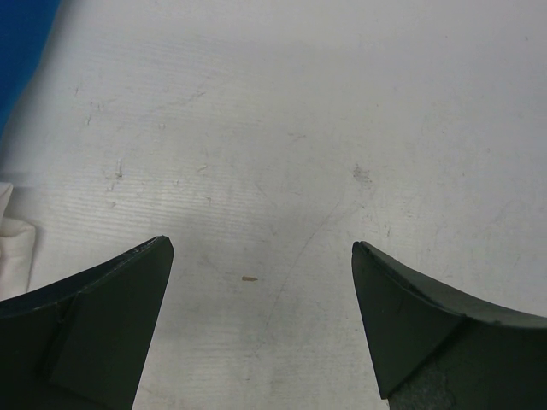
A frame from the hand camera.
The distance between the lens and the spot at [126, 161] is 24.5 centimeters.
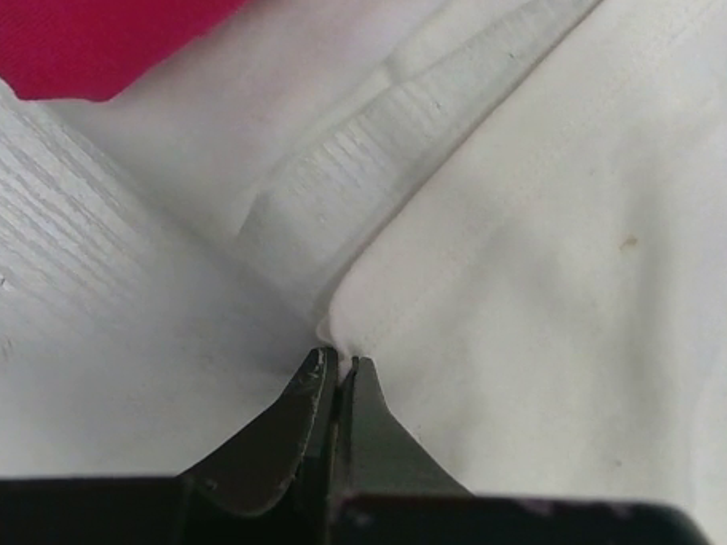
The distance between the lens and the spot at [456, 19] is 12.2 centimeters.
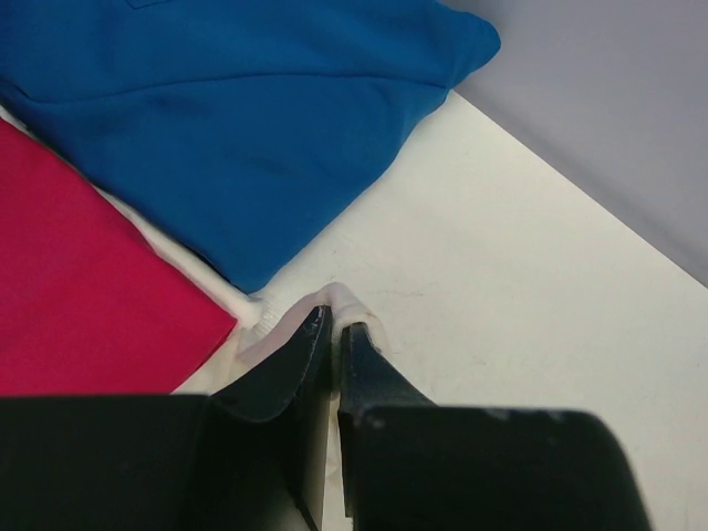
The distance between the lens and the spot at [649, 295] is 47.9 centimeters.
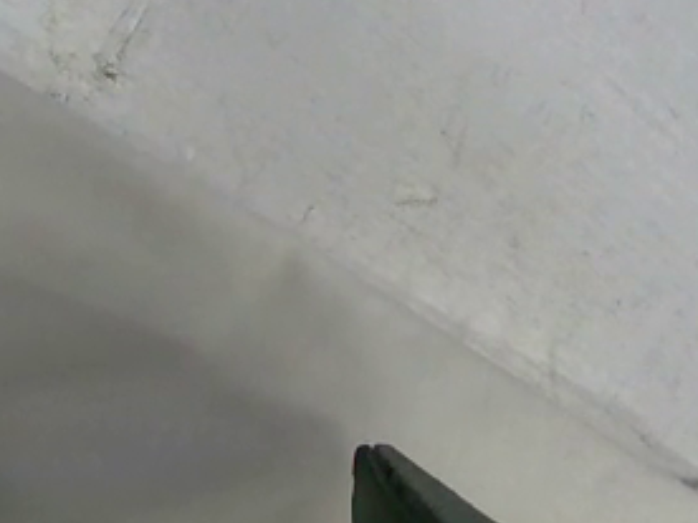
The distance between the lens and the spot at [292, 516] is 17.6 centimeters.
